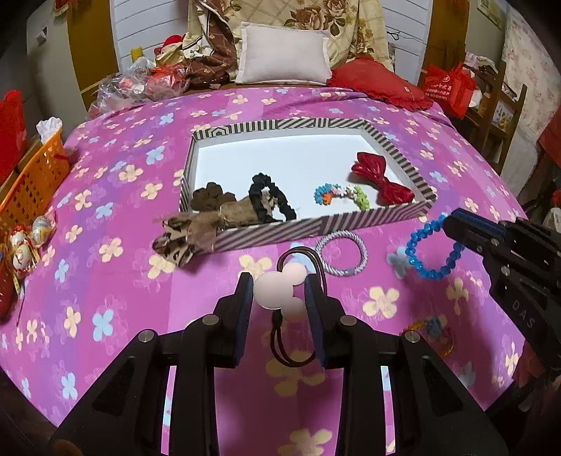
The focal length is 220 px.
How far is the red bow at (380, 180) from the striped tray at (309, 227) in inches? Reply in plain English.
They're about 5.7 inches apart.

How far is the leopard-print bow at (186, 233) from the black scrunchie at (271, 202) in inches? Reply in plain English.
They're about 4.5 inches apart.

How far is the brown scrunchie at (208, 198) from the surface at (382, 147) in inches? Reply in plain English.
They're about 12.2 inches apart.

